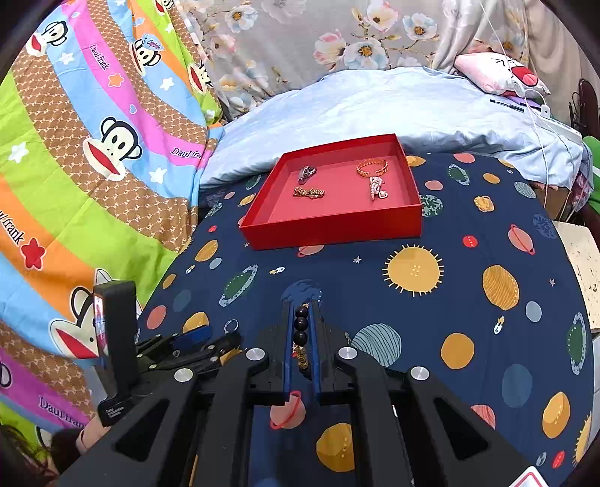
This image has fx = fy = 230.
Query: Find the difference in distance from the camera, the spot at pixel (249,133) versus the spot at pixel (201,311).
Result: 41.9 cm
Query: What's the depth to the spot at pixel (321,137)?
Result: 49.4 cm
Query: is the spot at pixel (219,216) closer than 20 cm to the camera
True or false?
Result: false
